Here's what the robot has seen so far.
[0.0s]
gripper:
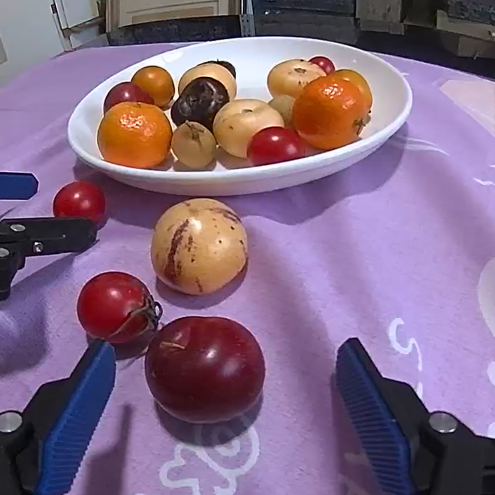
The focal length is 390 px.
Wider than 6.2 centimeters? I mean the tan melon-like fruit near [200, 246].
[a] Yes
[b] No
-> [b]
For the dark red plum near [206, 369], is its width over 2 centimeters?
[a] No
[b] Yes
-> [b]
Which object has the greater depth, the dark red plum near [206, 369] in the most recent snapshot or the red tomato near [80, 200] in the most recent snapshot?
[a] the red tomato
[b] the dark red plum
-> [a]
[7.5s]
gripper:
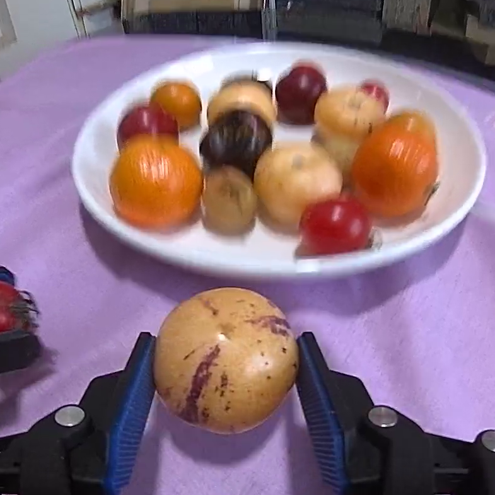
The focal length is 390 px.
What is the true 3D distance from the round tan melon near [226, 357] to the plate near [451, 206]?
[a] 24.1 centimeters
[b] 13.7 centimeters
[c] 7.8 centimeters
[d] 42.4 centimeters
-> [b]
